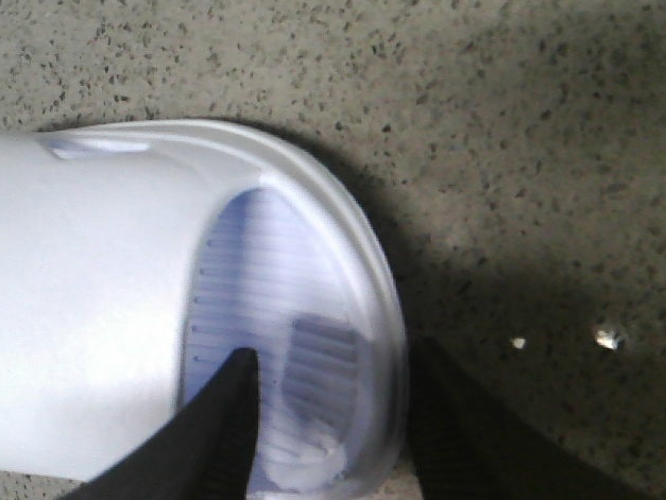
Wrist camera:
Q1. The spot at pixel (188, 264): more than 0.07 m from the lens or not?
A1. yes

